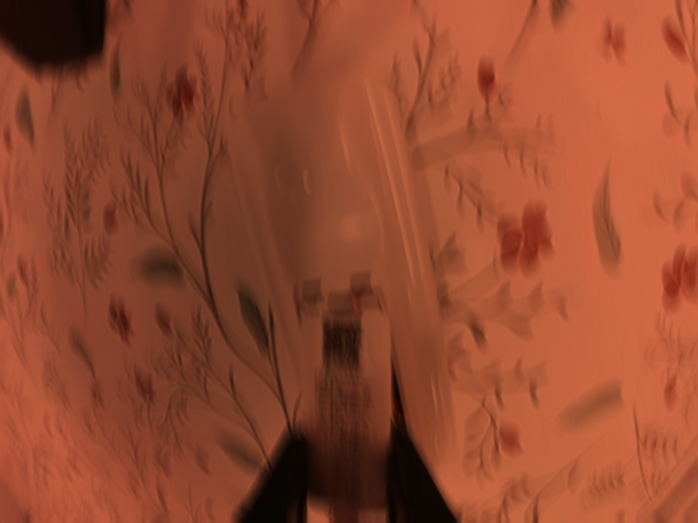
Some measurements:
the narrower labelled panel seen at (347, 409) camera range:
8.5 cm
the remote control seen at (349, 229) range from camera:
9.1 cm
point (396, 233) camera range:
9.1 cm
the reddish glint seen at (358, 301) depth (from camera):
9.5 cm
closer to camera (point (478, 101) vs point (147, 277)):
point (478, 101)
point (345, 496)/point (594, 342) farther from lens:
point (594, 342)
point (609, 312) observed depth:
10.1 cm
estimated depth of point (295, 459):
7.6 cm
